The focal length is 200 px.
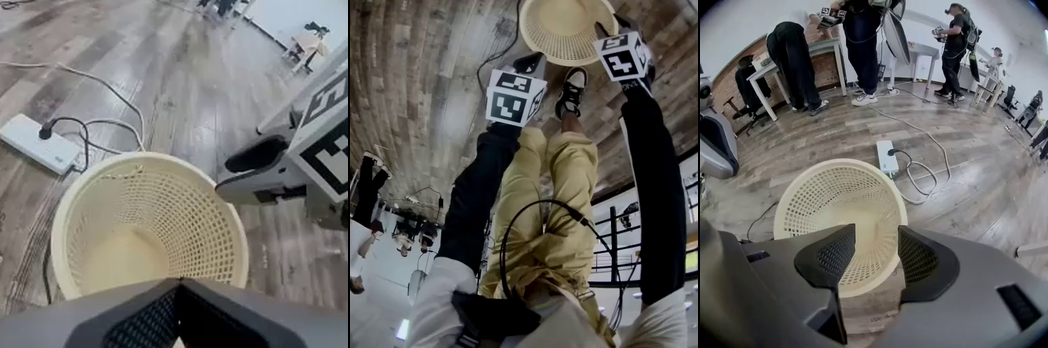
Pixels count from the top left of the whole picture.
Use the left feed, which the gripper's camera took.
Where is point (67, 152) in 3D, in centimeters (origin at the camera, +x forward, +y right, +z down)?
(50.5, -28.4, -5.9)

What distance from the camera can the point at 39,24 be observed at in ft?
2.60

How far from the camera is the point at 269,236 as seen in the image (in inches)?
27.34

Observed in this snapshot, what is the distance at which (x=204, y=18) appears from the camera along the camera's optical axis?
7.627ft

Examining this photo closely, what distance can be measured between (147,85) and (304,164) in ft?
2.83

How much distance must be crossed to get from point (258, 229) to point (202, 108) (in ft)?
2.02

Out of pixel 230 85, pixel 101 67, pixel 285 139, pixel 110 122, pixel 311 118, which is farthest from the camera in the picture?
pixel 230 85

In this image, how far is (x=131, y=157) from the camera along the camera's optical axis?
30.8 centimetres

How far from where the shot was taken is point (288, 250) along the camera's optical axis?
69.9cm

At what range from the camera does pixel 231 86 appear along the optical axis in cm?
129.0

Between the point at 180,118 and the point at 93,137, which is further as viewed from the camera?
the point at 180,118

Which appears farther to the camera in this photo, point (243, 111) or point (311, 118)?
point (243, 111)

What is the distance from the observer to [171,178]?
1.161 feet

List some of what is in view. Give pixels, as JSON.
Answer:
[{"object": "wastebasket", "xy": [140, 238]}]

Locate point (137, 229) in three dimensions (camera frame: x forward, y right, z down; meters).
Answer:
(0.391, -0.073, 0.110)

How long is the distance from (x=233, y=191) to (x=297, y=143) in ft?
0.36

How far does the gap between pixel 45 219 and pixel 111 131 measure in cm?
34.9

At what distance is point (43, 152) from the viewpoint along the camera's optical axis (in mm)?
471
